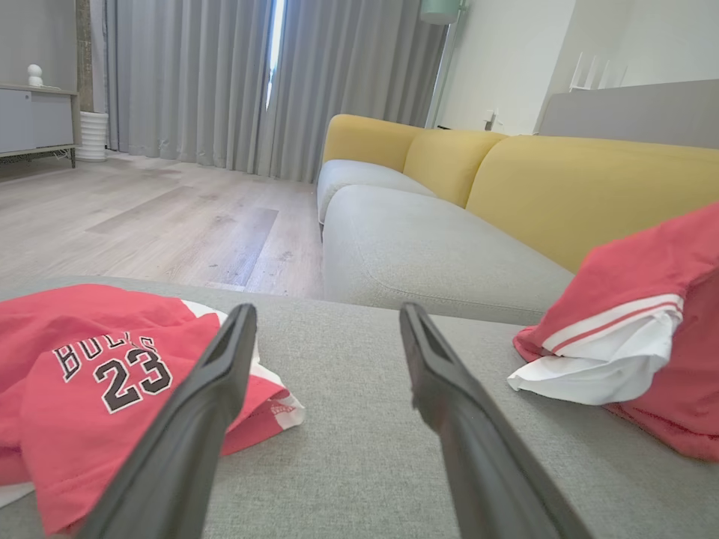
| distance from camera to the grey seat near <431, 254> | 746 millimetres |
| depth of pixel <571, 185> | 1060 millimetres |
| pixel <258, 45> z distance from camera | 3158 millimetres |
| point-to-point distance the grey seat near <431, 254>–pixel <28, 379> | 662 millimetres |
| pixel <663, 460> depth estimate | 273 millimetres |
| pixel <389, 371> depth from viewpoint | 307 millimetres |
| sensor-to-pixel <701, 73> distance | 1344 millimetres |
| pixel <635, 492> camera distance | 238 millimetres |
